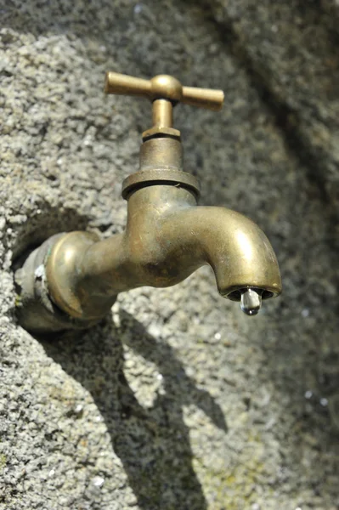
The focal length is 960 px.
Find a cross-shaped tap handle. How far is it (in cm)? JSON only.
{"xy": [163, 90], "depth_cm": 43.5}
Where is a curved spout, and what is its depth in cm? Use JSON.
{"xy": [173, 251], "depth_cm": 40.6}
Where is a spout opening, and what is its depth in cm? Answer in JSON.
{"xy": [241, 290], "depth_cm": 38.4}
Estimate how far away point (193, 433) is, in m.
0.490
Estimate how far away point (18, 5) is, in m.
0.477
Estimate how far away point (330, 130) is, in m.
0.570
